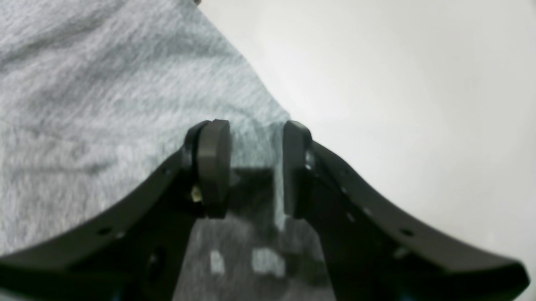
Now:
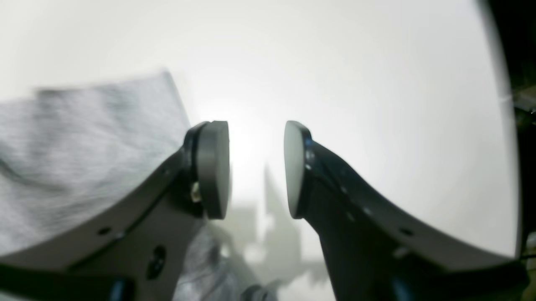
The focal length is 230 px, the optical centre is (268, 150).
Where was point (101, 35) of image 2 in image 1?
out of view
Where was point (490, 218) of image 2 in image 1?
out of view
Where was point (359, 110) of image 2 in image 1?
[510, 83]
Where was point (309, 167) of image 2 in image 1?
on the gripper
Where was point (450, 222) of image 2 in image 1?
out of view
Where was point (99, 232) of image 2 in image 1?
on the gripper
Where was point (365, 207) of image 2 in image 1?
on the gripper
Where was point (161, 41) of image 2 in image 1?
out of view
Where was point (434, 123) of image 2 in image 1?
out of view
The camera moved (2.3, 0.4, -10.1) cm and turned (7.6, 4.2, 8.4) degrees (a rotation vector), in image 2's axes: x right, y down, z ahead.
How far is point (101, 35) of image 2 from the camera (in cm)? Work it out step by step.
Same point in image 1: out of view, so can't triangulate
Estimated depth ≈ 21.5 cm
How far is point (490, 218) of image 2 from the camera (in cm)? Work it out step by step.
Same point in image 1: out of view, so can't triangulate
Estimated depth ≈ 24.1 cm
